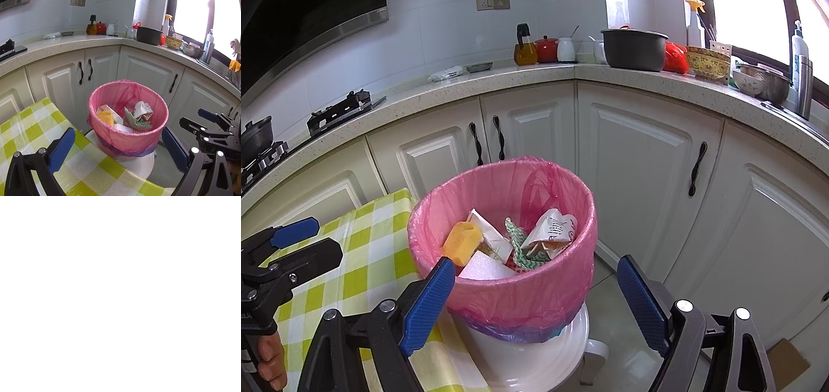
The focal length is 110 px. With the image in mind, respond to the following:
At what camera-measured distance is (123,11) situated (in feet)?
2.341

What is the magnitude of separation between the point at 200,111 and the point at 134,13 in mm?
913

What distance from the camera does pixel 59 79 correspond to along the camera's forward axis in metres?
0.420

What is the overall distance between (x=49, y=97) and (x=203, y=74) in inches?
31.15

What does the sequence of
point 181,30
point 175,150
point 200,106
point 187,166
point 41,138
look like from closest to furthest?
point 187,166
point 175,150
point 41,138
point 200,106
point 181,30

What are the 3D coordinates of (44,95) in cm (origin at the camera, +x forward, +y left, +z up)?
(38.1, 33.2, 1.4)

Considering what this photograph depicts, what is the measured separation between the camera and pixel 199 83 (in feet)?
1.567

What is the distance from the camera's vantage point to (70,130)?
0.093 m

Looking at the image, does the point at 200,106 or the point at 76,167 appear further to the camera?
the point at 200,106

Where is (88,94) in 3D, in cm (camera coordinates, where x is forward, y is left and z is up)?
(63.7, 20.0, 2.4)

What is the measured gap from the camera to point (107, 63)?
660mm

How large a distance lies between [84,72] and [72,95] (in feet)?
0.444

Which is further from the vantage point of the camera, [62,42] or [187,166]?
[62,42]

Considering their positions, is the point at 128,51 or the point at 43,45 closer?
the point at 43,45

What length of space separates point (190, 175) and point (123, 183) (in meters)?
0.199

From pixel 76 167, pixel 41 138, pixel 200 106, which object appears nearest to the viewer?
pixel 76 167

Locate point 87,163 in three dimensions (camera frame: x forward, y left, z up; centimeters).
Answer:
(20.6, 7.7, -15.5)

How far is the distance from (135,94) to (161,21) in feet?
3.297

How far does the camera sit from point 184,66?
497 mm

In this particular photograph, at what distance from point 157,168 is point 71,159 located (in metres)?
0.803

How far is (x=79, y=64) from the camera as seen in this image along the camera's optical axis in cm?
47.7

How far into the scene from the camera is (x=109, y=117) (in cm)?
31.9

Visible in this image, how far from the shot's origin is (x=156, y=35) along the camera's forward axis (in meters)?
0.542
